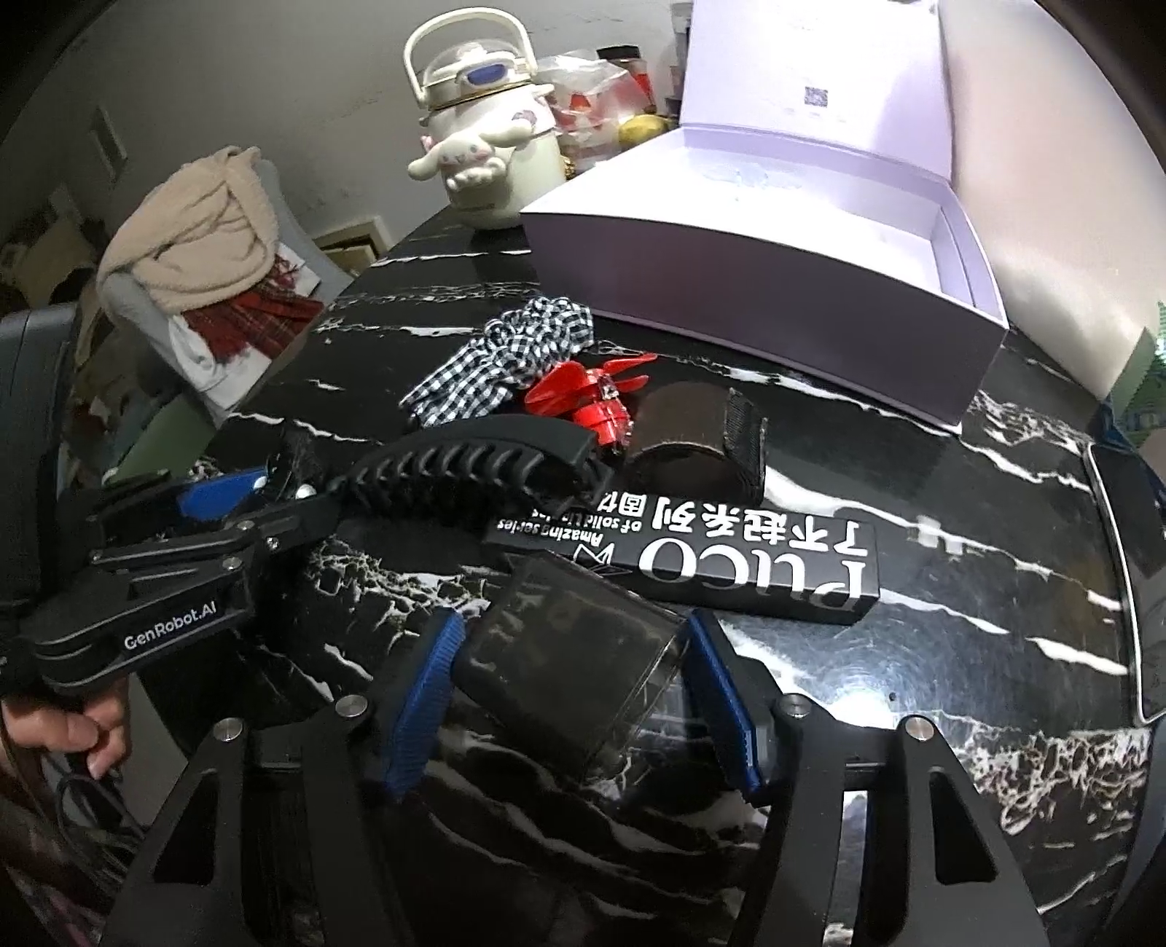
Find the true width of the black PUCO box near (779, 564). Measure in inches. 1.2 in
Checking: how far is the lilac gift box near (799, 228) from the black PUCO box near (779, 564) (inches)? 10.2 in
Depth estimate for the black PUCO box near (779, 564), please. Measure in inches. 4.4 in
